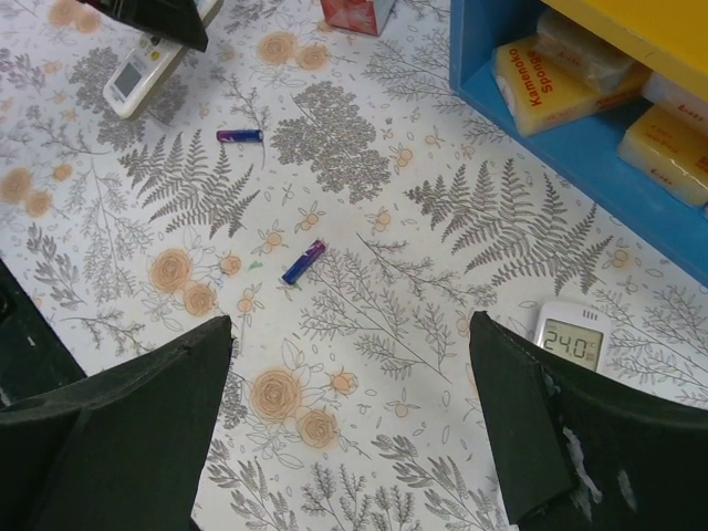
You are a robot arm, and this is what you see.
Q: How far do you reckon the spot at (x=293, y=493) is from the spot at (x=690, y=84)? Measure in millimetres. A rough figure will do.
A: I'd say 339 mm.
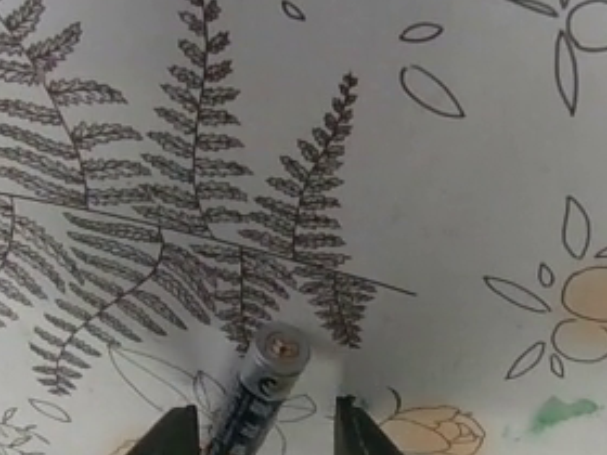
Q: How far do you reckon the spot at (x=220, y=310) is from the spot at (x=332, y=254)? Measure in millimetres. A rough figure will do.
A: I'd say 24 mm.
